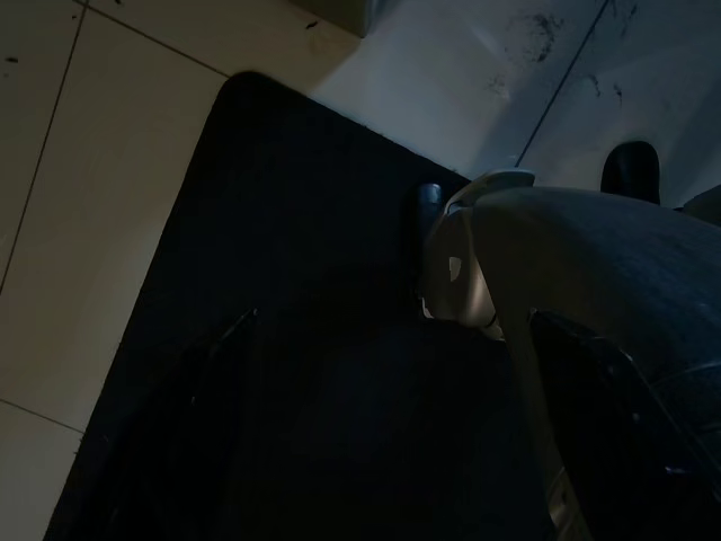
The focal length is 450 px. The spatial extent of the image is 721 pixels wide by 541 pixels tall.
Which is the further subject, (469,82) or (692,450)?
(469,82)

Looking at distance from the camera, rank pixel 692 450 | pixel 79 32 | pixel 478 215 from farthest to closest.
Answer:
1. pixel 79 32
2. pixel 478 215
3. pixel 692 450

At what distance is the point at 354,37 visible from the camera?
1.848ft

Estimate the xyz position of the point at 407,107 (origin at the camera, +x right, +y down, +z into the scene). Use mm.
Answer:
(61, -213, 586)

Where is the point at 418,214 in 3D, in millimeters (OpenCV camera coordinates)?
(75, -74, 590)

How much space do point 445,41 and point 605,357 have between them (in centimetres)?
57.5

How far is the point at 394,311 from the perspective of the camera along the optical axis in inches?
24.91

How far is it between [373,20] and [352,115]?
116 millimetres

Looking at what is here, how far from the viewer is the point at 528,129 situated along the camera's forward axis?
59.2 centimetres

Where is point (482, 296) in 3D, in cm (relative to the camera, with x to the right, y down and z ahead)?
(6.7, 1.4, 24.9)

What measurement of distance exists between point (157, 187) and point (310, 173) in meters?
0.21

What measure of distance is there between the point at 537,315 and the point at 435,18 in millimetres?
556

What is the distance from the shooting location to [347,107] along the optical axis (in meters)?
0.58

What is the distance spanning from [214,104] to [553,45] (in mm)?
439

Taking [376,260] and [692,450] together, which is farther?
[376,260]

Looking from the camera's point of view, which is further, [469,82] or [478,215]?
[469,82]

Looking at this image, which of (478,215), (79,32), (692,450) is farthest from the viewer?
(79,32)

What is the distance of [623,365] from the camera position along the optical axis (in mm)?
79

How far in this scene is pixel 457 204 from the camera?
288mm

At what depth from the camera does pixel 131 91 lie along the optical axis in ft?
1.90

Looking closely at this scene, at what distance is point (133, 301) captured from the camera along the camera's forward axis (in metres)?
0.64

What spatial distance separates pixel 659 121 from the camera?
0.59 metres

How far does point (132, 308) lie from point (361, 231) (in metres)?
0.34
